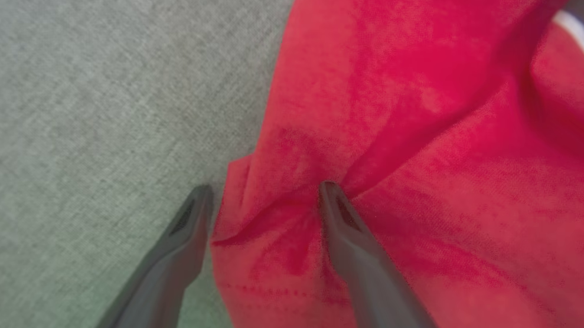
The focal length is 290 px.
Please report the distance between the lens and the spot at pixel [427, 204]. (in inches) 3.8 in
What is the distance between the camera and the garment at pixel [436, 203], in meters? 0.095 m
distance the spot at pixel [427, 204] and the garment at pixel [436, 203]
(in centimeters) 0.3 cm
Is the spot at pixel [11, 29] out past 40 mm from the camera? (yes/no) yes
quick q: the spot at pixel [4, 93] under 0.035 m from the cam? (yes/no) no
